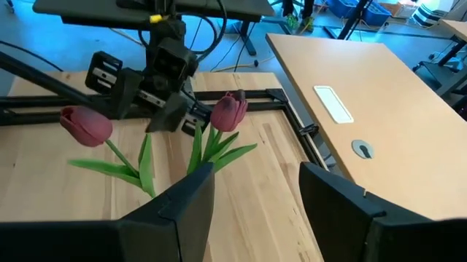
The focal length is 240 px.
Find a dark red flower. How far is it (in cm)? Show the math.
Location: (88, 126)
Endpoints: (76, 139), (92, 111)
Apparent size = √((92 − 76)² + (139 − 111)²) = 32 px
True size ≈ 3.2 cm
Distance from the camera = focal length × true size ÷ apparent size = 240 × 3.2 ÷ 32 = 24.0 cm
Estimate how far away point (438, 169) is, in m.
0.773
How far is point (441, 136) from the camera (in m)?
0.898
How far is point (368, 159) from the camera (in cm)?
73.0
